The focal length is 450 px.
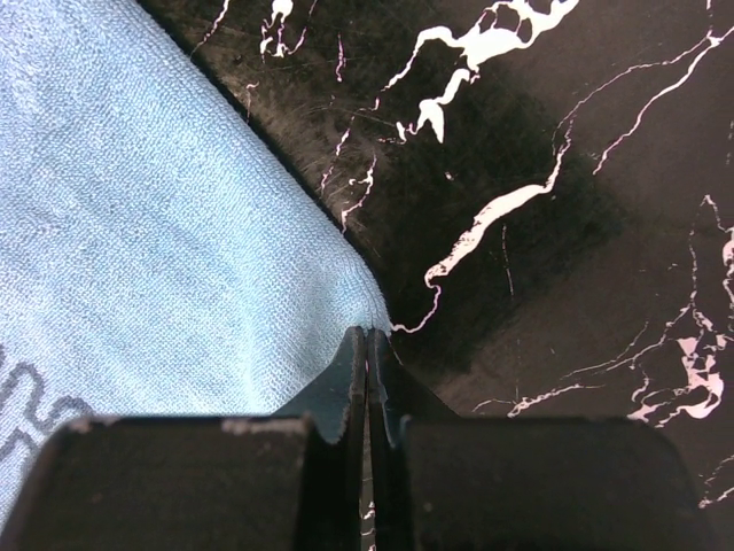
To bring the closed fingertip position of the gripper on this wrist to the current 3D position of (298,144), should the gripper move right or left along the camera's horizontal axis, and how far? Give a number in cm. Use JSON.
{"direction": "left", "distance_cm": 2.2}

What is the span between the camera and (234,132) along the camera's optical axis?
144 mm

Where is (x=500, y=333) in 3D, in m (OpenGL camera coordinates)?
(0.045, -0.018, -0.156)

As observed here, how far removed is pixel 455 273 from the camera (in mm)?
152

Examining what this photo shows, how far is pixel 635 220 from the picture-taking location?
144 mm

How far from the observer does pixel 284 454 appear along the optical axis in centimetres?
3.3

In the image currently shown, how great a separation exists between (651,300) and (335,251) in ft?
0.352

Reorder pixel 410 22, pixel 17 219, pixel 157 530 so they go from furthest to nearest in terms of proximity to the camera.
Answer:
pixel 17 219 > pixel 410 22 > pixel 157 530

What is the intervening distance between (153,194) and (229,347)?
5.9 cm

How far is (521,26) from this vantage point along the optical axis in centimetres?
13.4

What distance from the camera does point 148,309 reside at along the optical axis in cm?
16.1

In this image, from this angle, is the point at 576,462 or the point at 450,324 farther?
the point at 450,324

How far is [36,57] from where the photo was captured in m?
0.141

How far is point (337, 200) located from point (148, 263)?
71mm

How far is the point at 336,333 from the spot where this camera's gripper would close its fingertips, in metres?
0.012

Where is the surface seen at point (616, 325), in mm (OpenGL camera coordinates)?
(84, -15, -152)

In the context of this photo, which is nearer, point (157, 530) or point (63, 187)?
point (157, 530)

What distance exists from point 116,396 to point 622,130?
199 mm

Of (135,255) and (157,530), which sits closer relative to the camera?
(157,530)

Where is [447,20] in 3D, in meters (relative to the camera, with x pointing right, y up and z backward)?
(0.023, 0.079, -0.135)

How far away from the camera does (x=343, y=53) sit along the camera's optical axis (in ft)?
0.456

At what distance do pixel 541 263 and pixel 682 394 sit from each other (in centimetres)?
7.0

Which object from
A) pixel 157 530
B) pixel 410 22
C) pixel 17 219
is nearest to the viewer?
pixel 157 530

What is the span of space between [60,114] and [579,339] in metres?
0.190

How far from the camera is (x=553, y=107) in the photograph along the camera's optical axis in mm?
138

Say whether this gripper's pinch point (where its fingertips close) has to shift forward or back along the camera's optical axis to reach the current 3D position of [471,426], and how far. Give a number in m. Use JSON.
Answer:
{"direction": "back", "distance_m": 0.116}

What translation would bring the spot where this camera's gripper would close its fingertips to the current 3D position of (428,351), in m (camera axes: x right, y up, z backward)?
(0.022, -0.006, -0.010)
